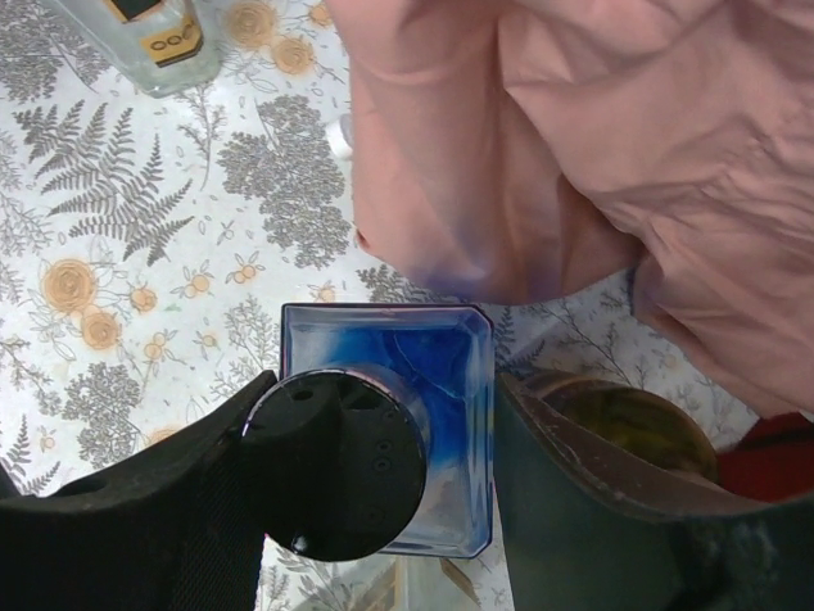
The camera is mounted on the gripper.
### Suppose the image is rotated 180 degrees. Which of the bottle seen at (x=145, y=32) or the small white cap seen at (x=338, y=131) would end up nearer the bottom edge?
the bottle

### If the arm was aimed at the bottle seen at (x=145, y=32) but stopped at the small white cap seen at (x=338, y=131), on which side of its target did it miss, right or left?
right

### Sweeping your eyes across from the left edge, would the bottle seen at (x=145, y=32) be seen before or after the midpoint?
before

